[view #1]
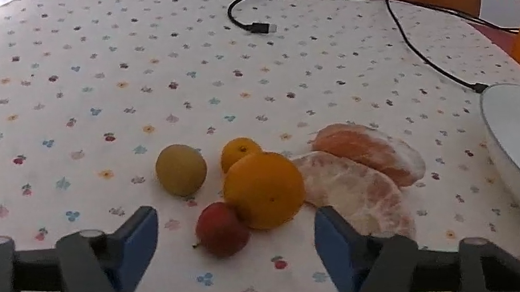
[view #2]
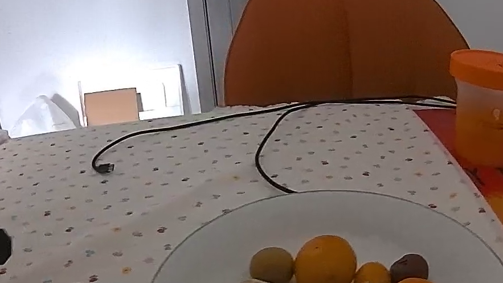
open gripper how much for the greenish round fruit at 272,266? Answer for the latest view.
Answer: 2.8 centimeters
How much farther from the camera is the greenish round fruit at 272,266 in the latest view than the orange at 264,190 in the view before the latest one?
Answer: 6.3 centimeters
